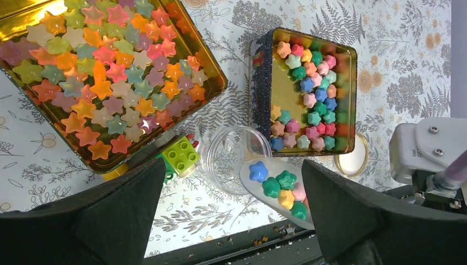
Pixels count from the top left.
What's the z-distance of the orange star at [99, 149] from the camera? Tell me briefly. 0.255 m from the camera.
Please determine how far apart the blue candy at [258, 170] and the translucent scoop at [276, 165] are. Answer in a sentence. My estimate is 0.026 m.
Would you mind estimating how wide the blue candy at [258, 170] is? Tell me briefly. 0.020 m wide.
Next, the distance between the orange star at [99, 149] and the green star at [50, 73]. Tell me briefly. ~0.089 m
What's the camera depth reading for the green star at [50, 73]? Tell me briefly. About 0.235 m.
